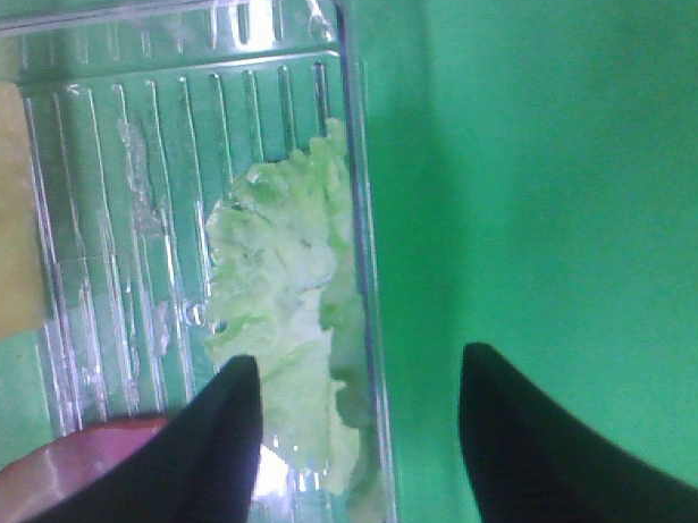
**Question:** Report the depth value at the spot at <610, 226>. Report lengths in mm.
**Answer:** 172 mm.

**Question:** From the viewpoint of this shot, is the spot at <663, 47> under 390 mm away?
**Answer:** Yes.

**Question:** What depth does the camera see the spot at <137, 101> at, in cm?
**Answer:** 18.7 cm.

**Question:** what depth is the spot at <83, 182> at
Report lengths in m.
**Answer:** 0.194 m.

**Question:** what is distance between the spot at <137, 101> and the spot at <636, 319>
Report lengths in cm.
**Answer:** 17.3 cm.

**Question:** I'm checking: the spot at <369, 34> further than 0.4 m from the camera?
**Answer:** No.

